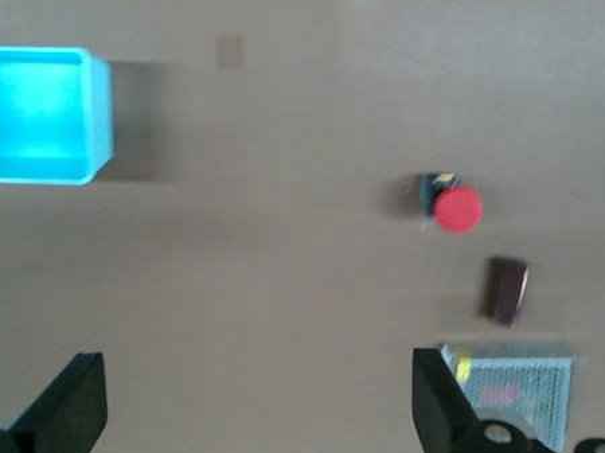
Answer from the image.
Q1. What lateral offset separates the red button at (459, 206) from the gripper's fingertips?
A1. Probably 14.3 cm right.

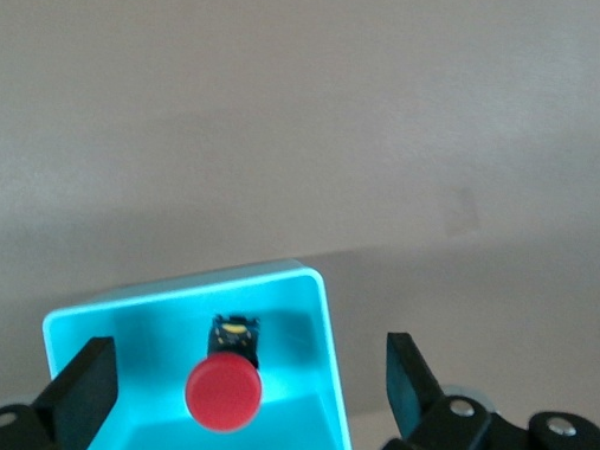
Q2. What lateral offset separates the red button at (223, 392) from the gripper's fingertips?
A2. Probably 1.9 cm left.

